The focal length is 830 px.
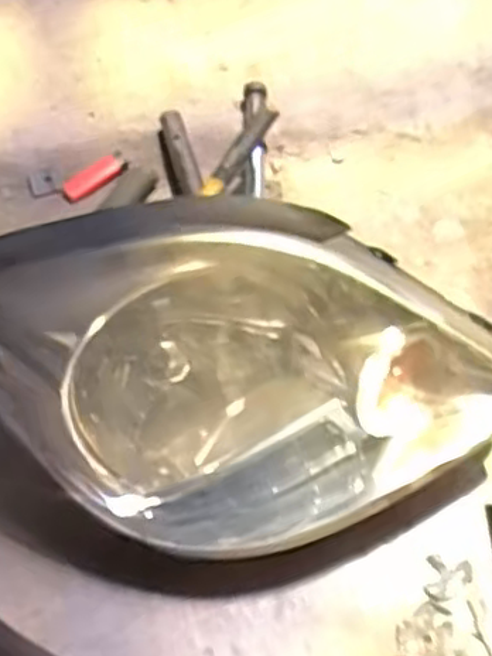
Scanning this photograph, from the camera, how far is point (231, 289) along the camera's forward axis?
1.957ft

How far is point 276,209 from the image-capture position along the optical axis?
1.927ft

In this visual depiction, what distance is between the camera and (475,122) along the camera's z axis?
94.9cm

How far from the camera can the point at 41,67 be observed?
0.952 meters

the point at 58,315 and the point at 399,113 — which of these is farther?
the point at 399,113

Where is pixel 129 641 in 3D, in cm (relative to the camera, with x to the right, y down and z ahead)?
(-8.7, 23.3, 63.7)

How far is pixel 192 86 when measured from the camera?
95.3cm

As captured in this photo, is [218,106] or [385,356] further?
[218,106]

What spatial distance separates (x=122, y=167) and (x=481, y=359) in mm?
462

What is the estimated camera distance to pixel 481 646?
2.037 feet

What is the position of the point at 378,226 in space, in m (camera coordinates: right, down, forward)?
(0.142, -0.109, 0.879)

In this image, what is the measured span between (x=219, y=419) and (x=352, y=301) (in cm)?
13.9

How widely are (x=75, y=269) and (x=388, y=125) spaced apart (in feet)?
1.654

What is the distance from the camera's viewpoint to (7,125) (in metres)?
0.932

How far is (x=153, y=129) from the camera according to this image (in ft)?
3.104

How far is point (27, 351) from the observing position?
0.608 m

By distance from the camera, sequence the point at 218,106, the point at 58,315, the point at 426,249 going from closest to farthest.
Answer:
the point at 58,315, the point at 426,249, the point at 218,106

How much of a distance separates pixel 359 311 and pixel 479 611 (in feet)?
0.799

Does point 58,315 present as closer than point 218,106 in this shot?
Yes

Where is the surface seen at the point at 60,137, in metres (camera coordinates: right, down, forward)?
(-0.213, -0.219, 0.938)

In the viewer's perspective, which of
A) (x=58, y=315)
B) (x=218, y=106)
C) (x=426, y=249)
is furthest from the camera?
(x=218, y=106)

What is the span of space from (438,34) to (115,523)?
0.714 m

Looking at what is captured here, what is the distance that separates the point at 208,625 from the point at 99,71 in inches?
24.94
